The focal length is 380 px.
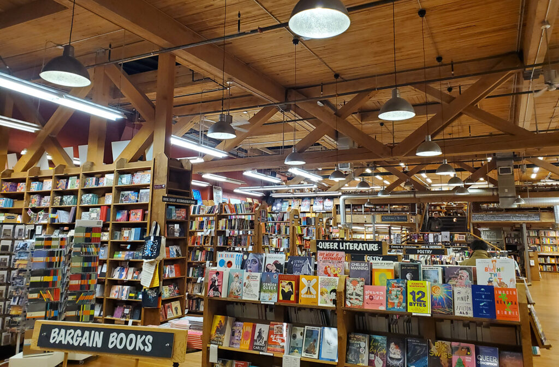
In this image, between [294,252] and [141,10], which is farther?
[294,252]

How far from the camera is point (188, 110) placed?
32.8ft

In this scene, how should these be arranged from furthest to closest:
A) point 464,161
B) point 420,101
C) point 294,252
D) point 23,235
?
point 464,161
point 294,252
point 420,101
point 23,235

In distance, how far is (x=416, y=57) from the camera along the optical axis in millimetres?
7020

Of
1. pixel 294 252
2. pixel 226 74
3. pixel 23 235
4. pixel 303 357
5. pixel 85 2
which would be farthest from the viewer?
pixel 294 252

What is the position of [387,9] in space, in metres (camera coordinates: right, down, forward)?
(1.55, -2.51, 5.44)

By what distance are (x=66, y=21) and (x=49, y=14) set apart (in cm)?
35

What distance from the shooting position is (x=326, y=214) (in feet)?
50.1

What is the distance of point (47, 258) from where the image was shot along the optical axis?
5031 millimetres

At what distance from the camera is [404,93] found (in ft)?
28.6

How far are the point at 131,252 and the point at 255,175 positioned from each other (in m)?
5.99

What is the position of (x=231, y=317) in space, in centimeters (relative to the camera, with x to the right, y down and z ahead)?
(-54, 150, 425)

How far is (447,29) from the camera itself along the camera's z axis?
603cm

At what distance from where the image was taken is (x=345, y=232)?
14562 mm

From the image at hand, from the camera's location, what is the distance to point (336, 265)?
4016mm

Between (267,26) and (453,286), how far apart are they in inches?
182

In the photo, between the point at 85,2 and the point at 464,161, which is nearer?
the point at 85,2

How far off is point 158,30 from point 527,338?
572 cm

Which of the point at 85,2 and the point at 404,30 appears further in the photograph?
the point at 404,30

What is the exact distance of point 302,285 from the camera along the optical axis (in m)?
3.88

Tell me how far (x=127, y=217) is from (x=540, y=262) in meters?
24.1

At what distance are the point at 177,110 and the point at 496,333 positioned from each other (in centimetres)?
883

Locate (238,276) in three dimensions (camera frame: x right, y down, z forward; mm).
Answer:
(-454, 1025, 4160)
